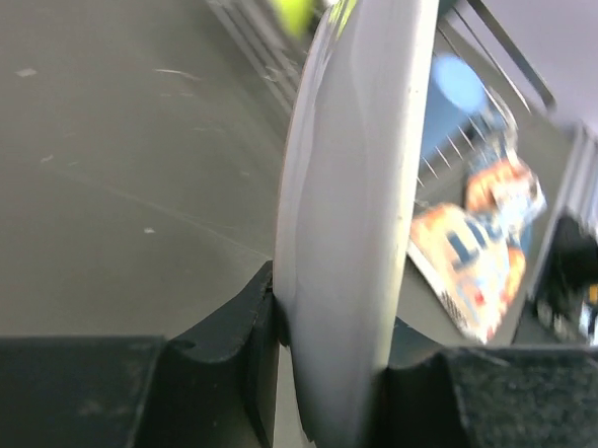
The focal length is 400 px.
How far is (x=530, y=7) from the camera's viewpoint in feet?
2.043

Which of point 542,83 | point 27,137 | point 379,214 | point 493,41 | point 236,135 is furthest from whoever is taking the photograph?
point 493,41

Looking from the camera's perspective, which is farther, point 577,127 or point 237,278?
point 577,127

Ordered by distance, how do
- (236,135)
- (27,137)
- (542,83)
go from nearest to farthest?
(27,137) → (236,135) → (542,83)

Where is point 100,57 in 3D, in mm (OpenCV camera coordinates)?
(-201, -169, 398)

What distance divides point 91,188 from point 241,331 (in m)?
0.327

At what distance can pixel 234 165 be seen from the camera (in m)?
0.416

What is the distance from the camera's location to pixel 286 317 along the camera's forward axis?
9.2cm

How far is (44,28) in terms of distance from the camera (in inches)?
15.16

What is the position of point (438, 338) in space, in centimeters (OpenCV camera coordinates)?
(15.6, 12.8, 44.2)

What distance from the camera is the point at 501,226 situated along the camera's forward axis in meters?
0.461

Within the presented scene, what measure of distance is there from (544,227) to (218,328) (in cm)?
62.3

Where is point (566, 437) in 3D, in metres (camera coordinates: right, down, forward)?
(0.020, 0.016, 0.029)

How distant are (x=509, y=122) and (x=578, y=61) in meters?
0.168

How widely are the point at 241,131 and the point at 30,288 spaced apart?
24.5 cm

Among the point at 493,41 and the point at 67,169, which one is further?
the point at 493,41

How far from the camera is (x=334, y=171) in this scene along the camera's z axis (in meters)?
0.074

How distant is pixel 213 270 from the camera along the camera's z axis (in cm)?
37.2

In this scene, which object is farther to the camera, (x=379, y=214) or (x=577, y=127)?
(x=577, y=127)

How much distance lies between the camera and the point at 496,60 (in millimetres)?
646

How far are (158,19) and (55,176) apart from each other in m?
0.217

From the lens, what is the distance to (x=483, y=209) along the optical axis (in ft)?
1.663

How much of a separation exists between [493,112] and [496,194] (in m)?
0.152
